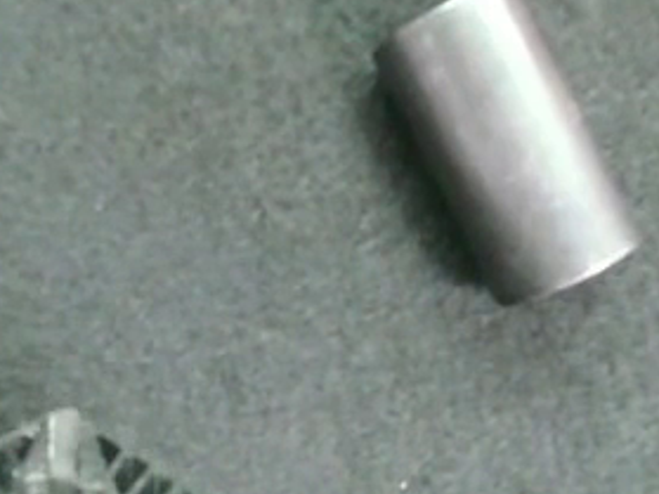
[request] From this vantage point, how far off is the spot at [102, 36]? Roughly is fine.
[reply] 13 centimetres
[request] Camera distance of the spot at [256, 322]? Roughly is fine.
[reply] 13 centimetres
[request] What is the distance between the spot at [530, 374] and the spot at [346, 190], measured point to point? Roughly is fine.
[reply] 3 centimetres
[request] Checking: how far is the spot at [178, 306] from my camera right now? Roughly is fine.
[reply] 13 centimetres
[request] Distance of the spot at [346, 190] from the lens? Roughly is fine.
[reply] 13 centimetres
